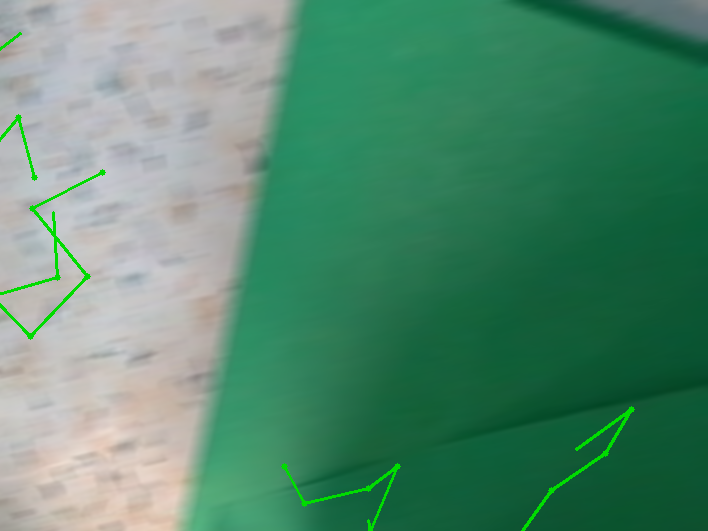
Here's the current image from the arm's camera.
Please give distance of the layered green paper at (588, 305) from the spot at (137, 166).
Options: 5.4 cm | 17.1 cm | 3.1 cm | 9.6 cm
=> 5.4 cm
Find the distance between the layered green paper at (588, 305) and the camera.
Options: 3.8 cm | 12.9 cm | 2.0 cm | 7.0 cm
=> 7.0 cm
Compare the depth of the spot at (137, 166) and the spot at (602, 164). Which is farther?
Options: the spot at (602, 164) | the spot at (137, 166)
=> the spot at (137, 166)
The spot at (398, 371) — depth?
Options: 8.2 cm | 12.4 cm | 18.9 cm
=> 8.2 cm
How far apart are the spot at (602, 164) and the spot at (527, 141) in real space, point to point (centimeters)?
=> 0.6 cm
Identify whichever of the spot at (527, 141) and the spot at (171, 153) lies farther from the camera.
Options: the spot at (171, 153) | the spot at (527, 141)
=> the spot at (171, 153)
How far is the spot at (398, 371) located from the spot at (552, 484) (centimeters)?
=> 1.7 cm
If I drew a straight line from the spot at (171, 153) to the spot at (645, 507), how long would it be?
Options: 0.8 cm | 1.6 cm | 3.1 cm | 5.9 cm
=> 5.9 cm
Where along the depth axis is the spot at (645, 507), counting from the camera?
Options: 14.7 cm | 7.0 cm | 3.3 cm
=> 7.0 cm
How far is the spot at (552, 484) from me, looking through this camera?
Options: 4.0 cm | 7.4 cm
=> 7.4 cm
